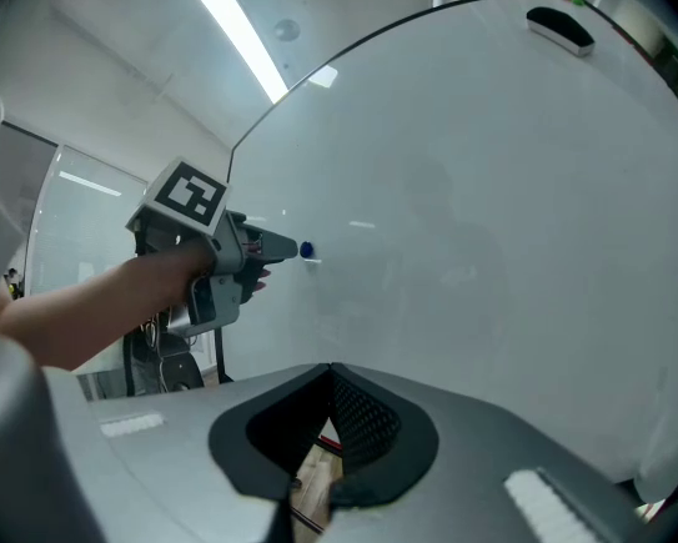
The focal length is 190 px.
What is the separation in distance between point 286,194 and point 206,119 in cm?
271.9

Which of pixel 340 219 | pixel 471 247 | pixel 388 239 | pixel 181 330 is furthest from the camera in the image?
pixel 340 219

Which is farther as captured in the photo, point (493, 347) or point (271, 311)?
point (271, 311)

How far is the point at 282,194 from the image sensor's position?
1.285 ft

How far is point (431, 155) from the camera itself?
0.211 m

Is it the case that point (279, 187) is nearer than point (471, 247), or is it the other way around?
point (471, 247)

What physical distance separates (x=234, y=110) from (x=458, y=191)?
8.976 ft

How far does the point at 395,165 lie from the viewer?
0.791 feet

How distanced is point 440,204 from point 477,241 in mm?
62

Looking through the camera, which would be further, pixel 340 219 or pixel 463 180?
pixel 340 219

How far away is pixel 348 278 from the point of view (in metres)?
0.276

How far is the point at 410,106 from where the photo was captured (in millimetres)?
227

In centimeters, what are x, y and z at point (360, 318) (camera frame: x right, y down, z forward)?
(3.0, 6.7, 26.0)

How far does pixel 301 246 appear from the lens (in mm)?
329

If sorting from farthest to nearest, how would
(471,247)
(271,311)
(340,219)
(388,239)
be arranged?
(271,311) → (340,219) → (388,239) → (471,247)

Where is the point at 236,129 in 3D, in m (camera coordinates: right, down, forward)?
(-1.345, -1.905, 1.961)

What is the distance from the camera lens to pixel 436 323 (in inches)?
7.91

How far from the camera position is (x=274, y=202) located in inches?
16.10

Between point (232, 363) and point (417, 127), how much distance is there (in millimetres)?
726

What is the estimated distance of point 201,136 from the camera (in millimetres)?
1861

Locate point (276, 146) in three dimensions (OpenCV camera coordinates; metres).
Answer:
(-0.163, -0.332, 0.431)

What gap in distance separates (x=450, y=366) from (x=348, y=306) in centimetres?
15.3

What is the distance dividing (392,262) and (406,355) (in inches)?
4.63
